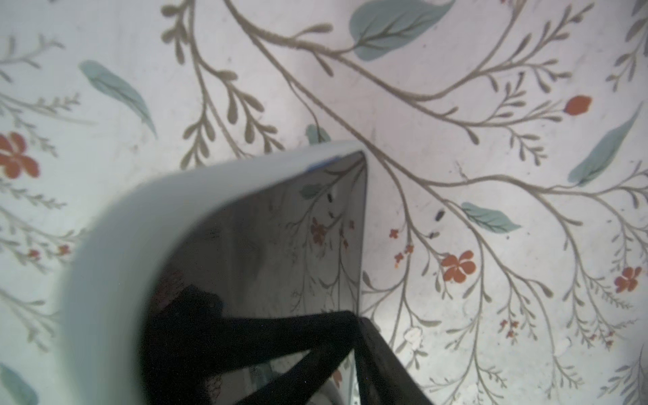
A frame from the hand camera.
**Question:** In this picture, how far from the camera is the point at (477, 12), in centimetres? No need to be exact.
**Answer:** 7 cm

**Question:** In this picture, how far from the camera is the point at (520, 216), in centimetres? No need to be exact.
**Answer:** 9 cm

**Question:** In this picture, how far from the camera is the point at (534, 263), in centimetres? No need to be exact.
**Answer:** 10 cm

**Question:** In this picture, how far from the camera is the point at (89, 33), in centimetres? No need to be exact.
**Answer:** 6 cm

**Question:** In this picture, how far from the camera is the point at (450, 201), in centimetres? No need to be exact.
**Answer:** 9 cm

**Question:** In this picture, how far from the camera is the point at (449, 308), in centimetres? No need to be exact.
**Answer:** 10 cm

